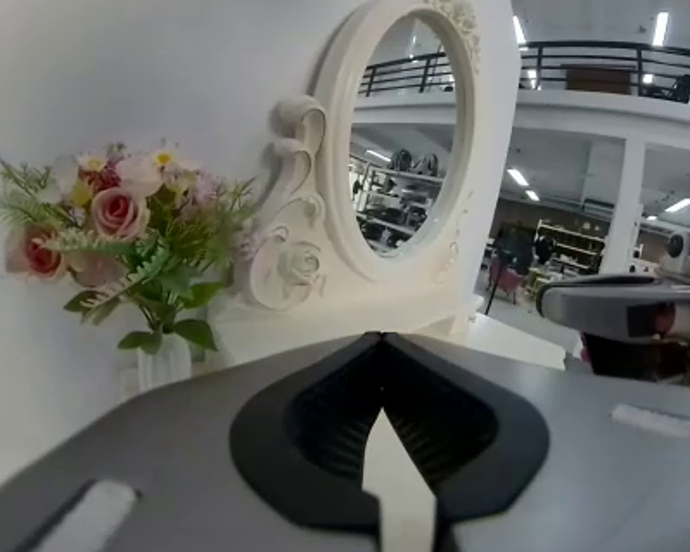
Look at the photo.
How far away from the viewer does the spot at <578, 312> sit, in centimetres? 13
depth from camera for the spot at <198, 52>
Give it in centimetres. 22
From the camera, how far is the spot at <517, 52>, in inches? 32
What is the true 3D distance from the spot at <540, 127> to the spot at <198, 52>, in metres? 3.30
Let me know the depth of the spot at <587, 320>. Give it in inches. 5
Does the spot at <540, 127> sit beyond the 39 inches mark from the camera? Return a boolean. True
